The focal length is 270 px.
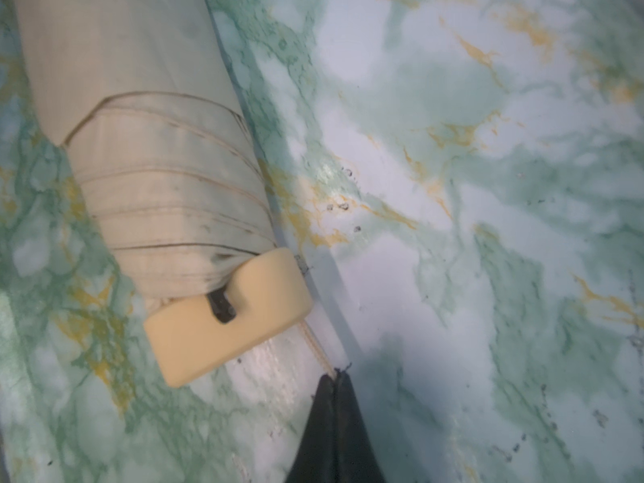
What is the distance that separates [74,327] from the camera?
126 millimetres

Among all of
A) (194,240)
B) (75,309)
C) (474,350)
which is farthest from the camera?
(75,309)

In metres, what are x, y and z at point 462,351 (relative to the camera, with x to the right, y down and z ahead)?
(0.053, 0.039, 0.102)

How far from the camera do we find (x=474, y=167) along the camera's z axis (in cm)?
10.9

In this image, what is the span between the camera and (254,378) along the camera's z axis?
11.1cm

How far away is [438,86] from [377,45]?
33 mm

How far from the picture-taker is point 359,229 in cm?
11.2

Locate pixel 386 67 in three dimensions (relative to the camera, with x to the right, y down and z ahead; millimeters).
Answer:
(29, -72, 118)

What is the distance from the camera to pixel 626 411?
9.3cm

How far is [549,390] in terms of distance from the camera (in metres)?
0.097

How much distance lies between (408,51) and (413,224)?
73 millimetres

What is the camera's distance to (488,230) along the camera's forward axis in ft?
0.346

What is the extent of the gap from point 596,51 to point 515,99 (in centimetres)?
3.7

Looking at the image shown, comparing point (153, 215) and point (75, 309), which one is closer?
point (153, 215)

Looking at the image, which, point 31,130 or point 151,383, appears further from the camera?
point 31,130

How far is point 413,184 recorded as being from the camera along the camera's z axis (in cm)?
11.1

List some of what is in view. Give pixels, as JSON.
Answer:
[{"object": "blocky handle", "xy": [268, 295]}]

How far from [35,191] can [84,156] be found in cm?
8.4
